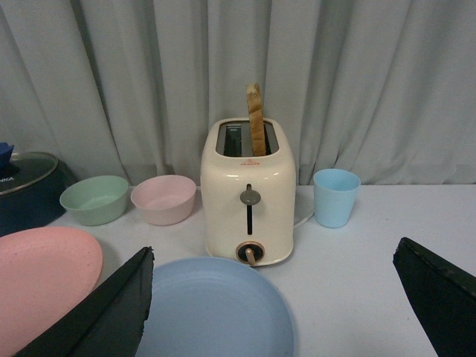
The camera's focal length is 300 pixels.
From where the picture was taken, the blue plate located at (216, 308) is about 14.6 in away.
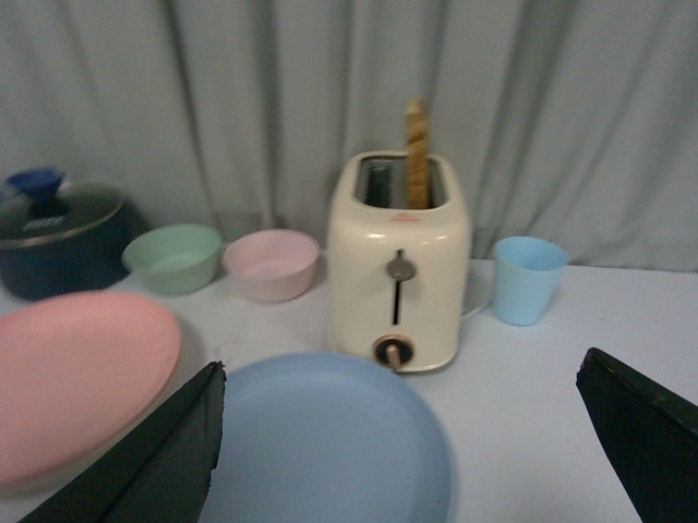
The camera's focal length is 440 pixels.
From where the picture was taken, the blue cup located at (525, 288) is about 18.1 in away.
